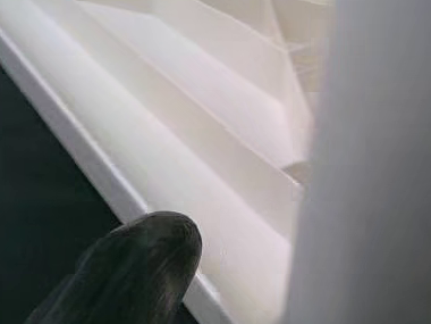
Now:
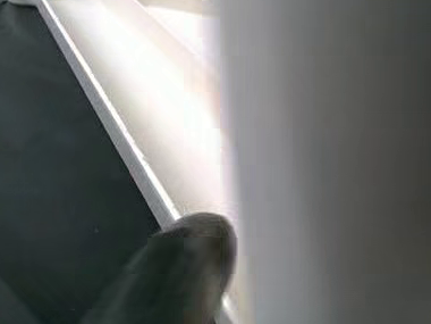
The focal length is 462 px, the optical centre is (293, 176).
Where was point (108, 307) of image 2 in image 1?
on the gripper
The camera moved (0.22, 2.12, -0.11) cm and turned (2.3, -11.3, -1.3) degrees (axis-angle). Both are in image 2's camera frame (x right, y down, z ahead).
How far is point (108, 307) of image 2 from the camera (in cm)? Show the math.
In image 1: it moves with the camera, so can't triangulate
Estimated depth ≈ 6.4 cm
